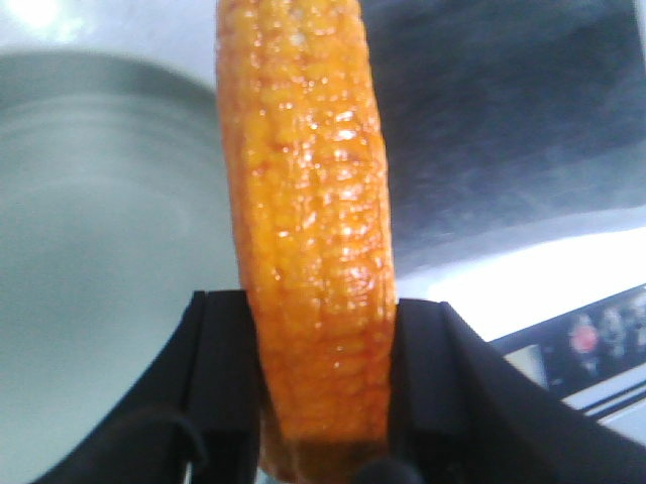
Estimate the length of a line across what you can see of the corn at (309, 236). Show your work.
True size ≈ 3.1 cm
Edge pixels: (237, 246), (389, 227)
Size in the image = √((389 - 237)² + (246 - 227)²) = 153 px
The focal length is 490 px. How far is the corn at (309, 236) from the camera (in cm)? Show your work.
Distance = focal length × true size / size in the image = 490 × 3.1 / 153 = 9.9 cm
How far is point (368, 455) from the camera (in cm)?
9.7
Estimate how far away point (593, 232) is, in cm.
20.1
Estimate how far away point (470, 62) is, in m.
0.190
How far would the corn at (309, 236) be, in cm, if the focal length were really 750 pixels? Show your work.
Distance = focal length × true size / size in the image = 750 × 3.1 / 153 = 15.2 cm
